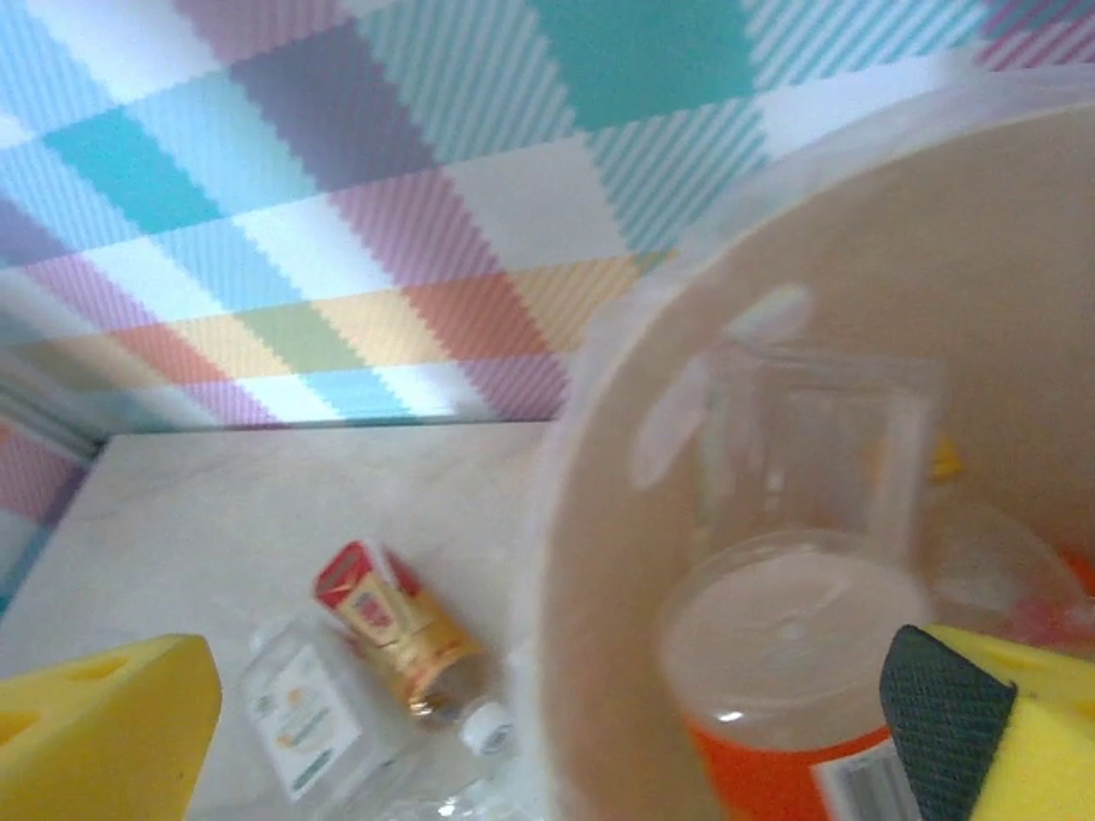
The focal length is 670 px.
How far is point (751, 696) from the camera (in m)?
0.135
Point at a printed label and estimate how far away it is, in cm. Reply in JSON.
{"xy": [305, 722], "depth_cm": 45.2}
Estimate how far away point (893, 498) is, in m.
0.182
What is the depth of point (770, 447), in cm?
20.0
